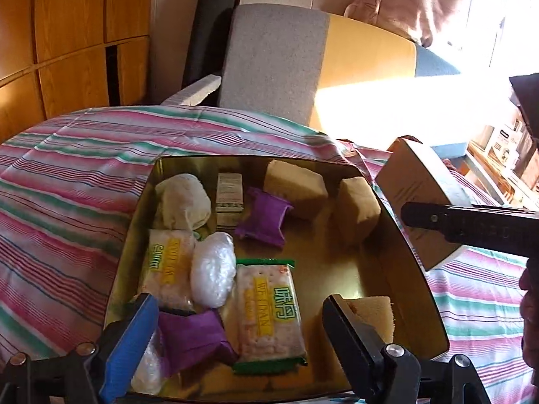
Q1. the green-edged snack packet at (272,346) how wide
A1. 50mm wide.

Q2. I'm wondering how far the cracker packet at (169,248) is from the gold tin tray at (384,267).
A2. They're about 243mm apart.

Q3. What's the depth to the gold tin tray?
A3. I'd say 270mm.

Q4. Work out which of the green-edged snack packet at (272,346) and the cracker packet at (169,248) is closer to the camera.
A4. The green-edged snack packet is closest.

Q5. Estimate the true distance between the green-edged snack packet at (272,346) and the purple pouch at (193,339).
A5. That's roughly 60mm.

